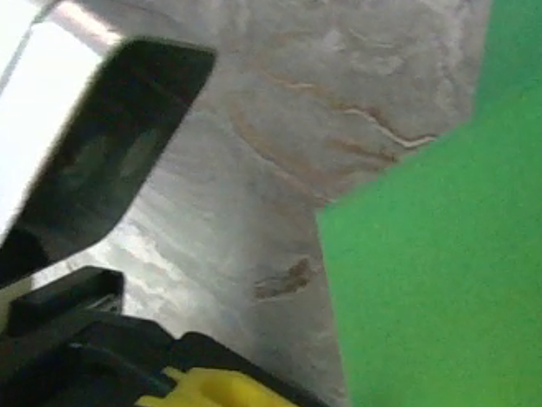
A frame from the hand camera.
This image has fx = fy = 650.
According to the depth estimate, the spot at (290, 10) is 14.2cm from the camera.
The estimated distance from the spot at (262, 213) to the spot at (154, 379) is 5.2cm.
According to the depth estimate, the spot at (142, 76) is 9.5cm from the camera.
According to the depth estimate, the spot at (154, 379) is 11.7cm from the camera.
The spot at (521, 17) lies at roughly 9.6cm from the camera.
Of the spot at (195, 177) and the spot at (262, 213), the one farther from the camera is the spot at (195, 177).
